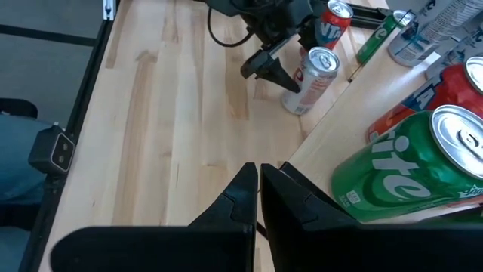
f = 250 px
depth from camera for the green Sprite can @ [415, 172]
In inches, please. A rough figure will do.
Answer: Roughly 6 inches.
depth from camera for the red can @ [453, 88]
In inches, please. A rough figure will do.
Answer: Roughly 8 inches.
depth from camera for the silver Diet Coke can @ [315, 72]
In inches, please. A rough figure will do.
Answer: Roughly 15 inches.
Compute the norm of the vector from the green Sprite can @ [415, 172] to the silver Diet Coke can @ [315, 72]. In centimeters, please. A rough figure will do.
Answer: Roughly 25 centimeters.
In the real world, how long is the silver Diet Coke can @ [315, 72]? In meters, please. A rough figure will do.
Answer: Roughly 0.12 meters.
